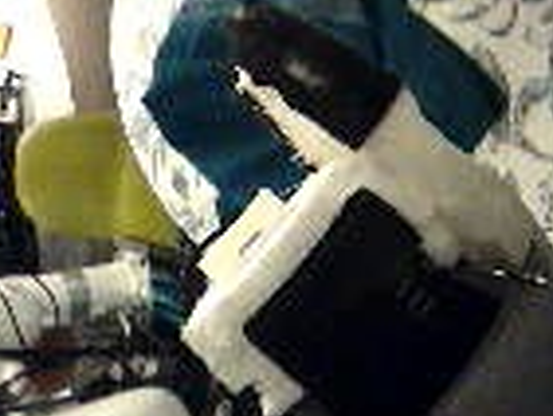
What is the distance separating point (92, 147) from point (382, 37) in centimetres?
99.1

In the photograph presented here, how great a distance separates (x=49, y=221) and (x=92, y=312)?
57.7 cm

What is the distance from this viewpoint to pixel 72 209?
2.936 ft

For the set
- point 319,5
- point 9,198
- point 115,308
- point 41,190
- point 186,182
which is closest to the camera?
point 319,5

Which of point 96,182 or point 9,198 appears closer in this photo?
point 96,182

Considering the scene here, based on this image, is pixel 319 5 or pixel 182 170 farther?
pixel 182 170

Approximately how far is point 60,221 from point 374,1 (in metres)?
1.07

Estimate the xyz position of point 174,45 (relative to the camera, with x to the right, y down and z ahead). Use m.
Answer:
(-0.117, -0.208, 0.332)

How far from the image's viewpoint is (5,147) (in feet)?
8.99

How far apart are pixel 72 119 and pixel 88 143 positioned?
0.10 meters

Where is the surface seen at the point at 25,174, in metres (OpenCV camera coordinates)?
(-0.817, -0.082, 0.756)

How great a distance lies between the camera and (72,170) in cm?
86.8

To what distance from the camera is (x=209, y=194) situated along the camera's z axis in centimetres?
39.4

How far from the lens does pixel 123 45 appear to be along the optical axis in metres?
0.46

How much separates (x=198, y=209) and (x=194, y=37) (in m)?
0.23

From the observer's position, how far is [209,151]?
35.8cm

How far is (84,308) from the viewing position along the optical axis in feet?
1.54

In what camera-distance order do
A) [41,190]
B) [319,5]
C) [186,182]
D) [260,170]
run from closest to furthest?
1. [319,5]
2. [260,170]
3. [186,182]
4. [41,190]

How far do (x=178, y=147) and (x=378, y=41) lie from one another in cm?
26.7

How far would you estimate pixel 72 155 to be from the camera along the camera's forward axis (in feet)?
2.80

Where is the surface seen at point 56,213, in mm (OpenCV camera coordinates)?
(-739, 51, 854)

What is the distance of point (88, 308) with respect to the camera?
47.6 centimetres

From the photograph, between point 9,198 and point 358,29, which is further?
point 9,198
